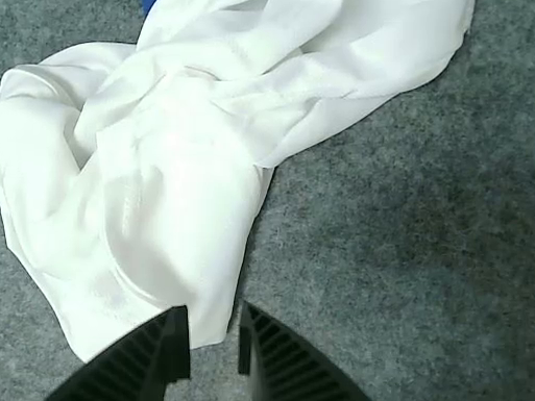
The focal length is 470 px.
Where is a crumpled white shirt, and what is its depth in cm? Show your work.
Location: (166, 166)
Endpoints: (16, 256), (471, 23)
Span in pixels = sqrt((471 - 16)^2 + (256 - 23)^2) = 511 px
True span: about 24.2 cm
Distance from the camera = focal length * true span / span in pixels = 470 * 24.2 / 511 = 22.3 cm
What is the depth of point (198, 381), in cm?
24.4
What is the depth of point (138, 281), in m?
0.198
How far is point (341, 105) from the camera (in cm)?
20.9
